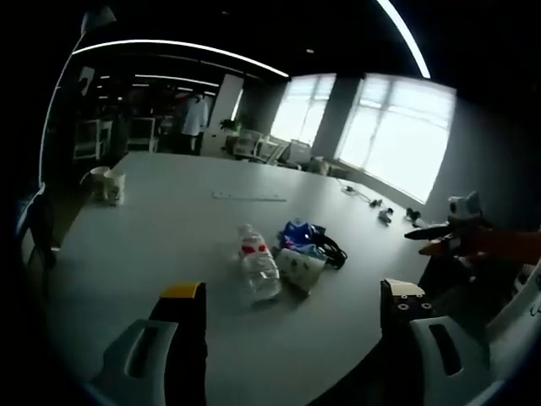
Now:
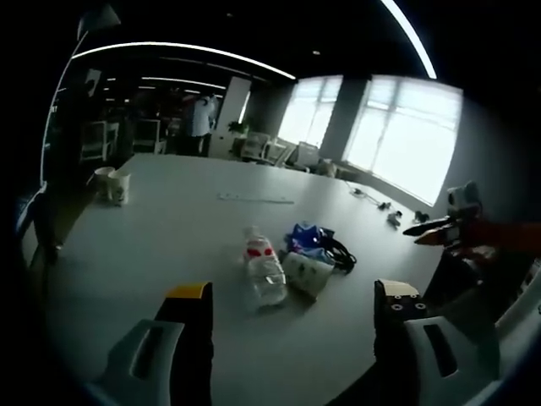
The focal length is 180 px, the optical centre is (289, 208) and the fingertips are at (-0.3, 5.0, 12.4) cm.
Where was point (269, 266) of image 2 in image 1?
[262, 262]
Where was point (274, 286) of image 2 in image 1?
[268, 281]
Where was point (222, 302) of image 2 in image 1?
[216, 299]
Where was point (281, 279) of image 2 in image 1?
[275, 274]
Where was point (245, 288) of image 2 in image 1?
[240, 284]
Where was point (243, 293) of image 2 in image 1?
[238, 288]
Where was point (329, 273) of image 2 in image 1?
[321, 269]
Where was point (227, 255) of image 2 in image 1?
[220, 252]
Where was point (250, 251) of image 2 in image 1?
[245, 248]
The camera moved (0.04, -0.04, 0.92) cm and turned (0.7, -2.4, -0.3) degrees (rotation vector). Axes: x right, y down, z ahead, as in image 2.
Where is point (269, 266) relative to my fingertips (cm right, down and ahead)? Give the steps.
Same point in image 1: (262, 262)
Lens distortion: small
Without the rotation = (262, 262) rotated by (-0.7, 2.4, 0.3) degrees = (269, 264)
Disparity in y = 264 - 266 = -2 px, too small to triangulate
Depth by eye ≈ 27.5 cm
Right of the camera ≈ -3.2 cm
Down from the camera ≈ 9.2 cm
Offset = (right, down, depth) - fingertips = (-3.2, 9.2, 27.5) - (-0.3, 5.0, 12.4) = (-2.9, 4.2, 15.1) cm
Is that point where the fingertips would close? no
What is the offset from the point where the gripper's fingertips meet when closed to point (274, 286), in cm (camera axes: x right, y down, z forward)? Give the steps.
Same point in image 1: (268, 281)
Lens distortion: small
Without the rotation = (268, 281) rotated by (-0.7, 2.4, 0.3) degrees = (275, 283)
Disparity in y = 283 - 286 = -3 px, too small to triangulate
Depth by eye ≈ 26.2 cm
Right of the camera ≈ -2.3 cm
Down from the camera ≈ 12.1 cm
Offset = (right, down, depth) - fingertips = (-2.3, 12.1, 26.2) - (-0.3, 5.0, 12.4) = (-2.0, 7.1, 13.8) cm
Is that point where the fingertips would close? no
